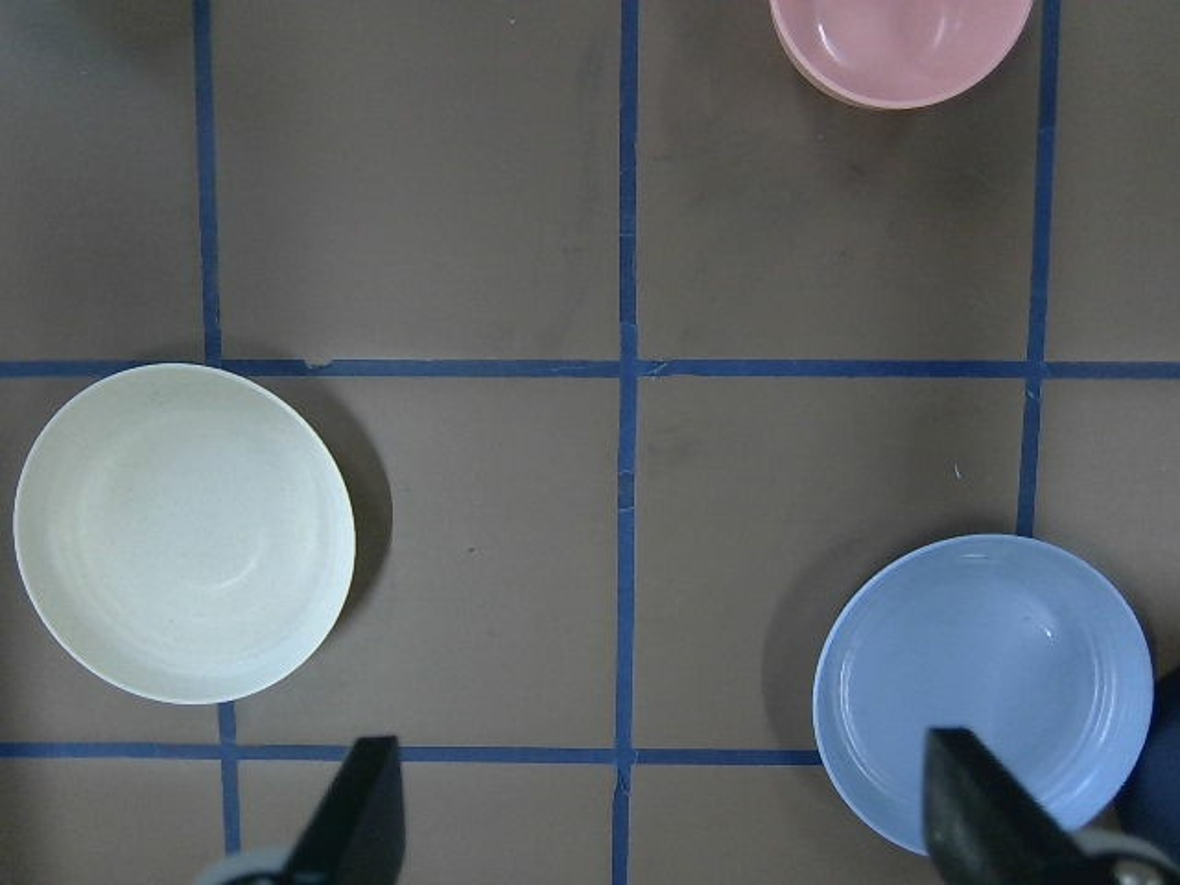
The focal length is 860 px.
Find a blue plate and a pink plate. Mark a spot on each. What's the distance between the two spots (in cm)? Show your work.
Blue plate: at (992, 635), depth ≈ 51.5 cm
Pink plate: at (874, 54), depth ≈ 47.9 cm
Difference in the image plane ≈ 34.3 cm
Depth difference = 51.5 - 47.9 = 3.6 cm
Distance = √(difference in the image plane² + depth difference²) = √(34.3² + 3.6²) = 34.5 cm
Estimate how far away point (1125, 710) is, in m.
0.504
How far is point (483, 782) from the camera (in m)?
0.537
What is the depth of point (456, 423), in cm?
51.2
